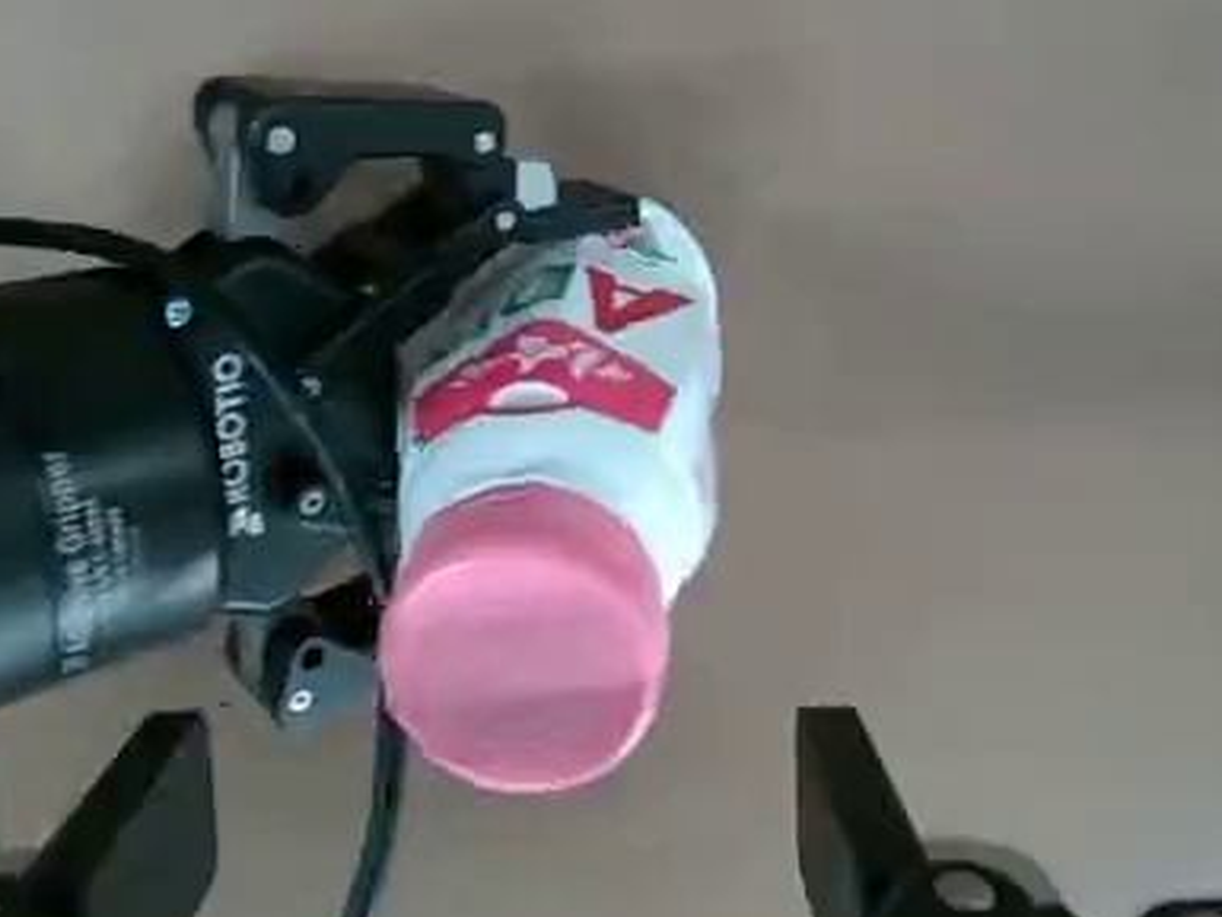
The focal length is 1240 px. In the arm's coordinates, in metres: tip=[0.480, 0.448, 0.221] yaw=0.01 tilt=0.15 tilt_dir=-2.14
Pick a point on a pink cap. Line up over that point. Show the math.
Pink cap: pixel (526, 647)
Spot straight below the gripper: (526, 680)
Offset right in the picture ≈ 0.001 m
Offset up in the picture ≈ 0.004 m
Picture right, in the arm's axes = (cos(yaw), sin(yaw)) = (cos(0.01), sin(0.01)) = (1.000, 0.010)
Picture up, in the arm's axes = (-sin(yaw), cos(yaw)) = (-0.010, 1.000)
Move = offset right × picture right + offset up × picture up = 0.001 × (1.000, 0.010) + 0.004 × (-0.010, 1.000) = (0.001, 0.004) m
Goal = tip + move = (0.480, 0.448) + (0.001, 0.004) = (0.481, 0.452) m
Distance to move = √(0.001² + 0.004²) = 0.004 m
Lined up already (within 0.02 m)? 0.004 < 0.02, so yes
